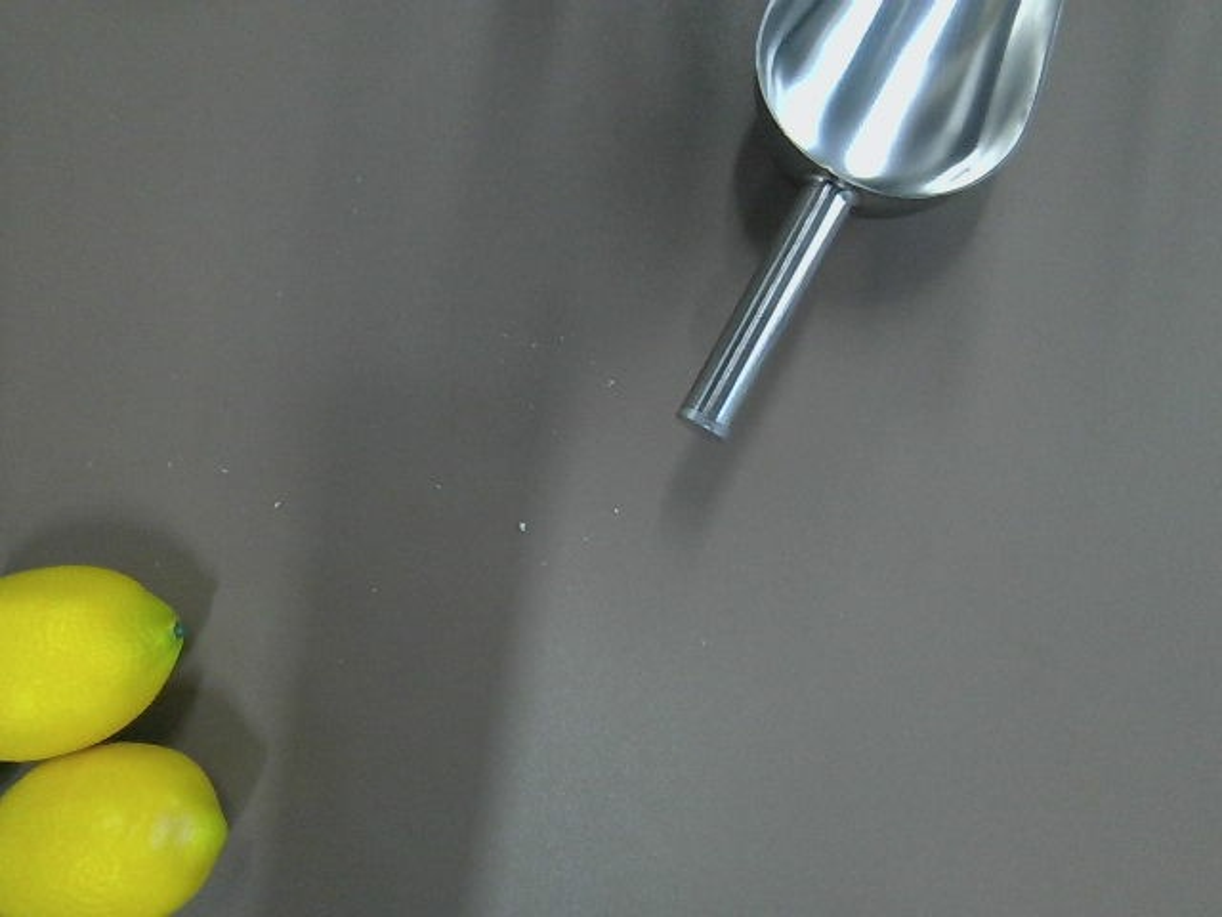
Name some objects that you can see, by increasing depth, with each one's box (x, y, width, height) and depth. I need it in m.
1. yellow lemon: [0, 743, 227, 174], 0.299 m
2. yellow lemon: [0, 565, 183, 195], 0.302 m
3. metal scoop: [680, 0, 382, 437], 0.316 m

